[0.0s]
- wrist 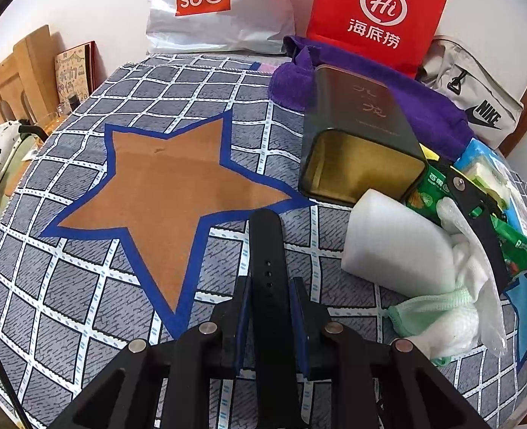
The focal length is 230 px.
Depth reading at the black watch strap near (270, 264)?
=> 0.127 m
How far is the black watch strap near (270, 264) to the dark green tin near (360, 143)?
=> 0.086 m
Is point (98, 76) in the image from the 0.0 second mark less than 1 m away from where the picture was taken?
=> Yes
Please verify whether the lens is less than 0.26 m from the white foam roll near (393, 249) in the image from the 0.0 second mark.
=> Yes
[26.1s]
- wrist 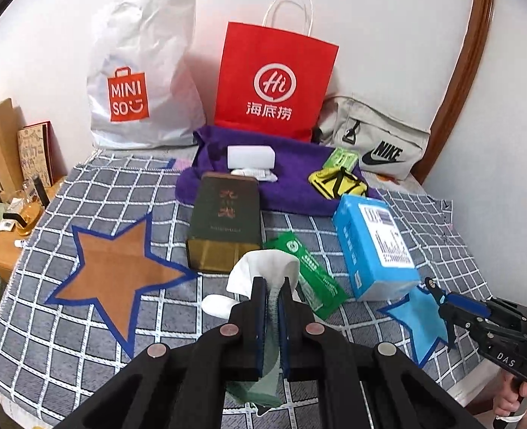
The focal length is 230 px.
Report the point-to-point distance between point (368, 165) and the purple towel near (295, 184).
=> 0.252 m
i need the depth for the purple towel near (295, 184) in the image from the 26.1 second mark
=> 0.426 m
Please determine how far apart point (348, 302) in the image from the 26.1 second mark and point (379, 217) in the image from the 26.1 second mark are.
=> 0.140 m
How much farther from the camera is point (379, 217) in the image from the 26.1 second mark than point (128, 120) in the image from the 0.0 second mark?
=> 0.132 m
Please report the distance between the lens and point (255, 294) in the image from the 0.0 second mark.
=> 0.116 m
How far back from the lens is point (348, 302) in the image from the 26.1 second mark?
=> 0.271 m
